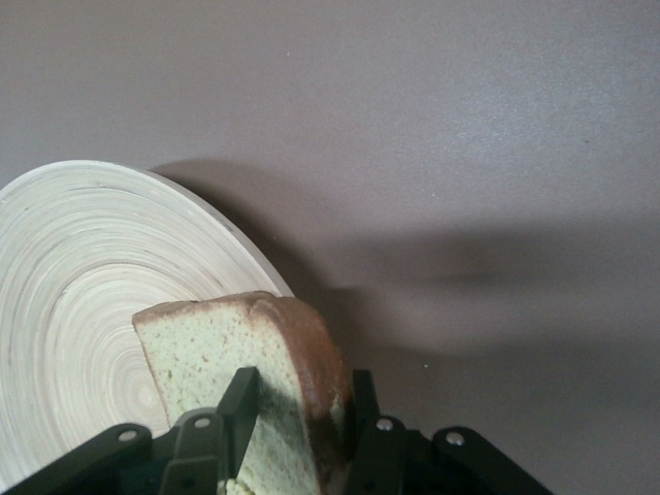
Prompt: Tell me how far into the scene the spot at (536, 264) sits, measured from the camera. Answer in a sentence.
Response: The depth of the spot at (536, 264) is 0.172 m.

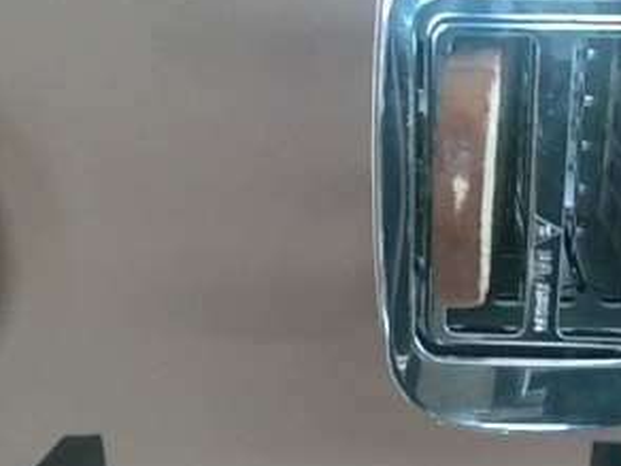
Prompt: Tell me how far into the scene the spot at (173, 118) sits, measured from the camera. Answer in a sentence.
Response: The depth of the spot at (173, 118) is 0.566 m.

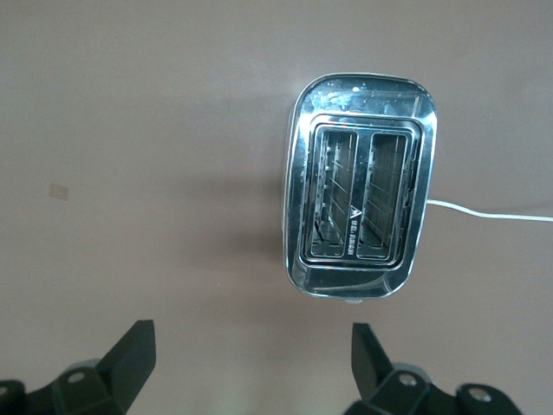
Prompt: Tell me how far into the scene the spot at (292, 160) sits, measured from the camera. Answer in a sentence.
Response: The depth of the spot at (292, 160) is 0.357 m.

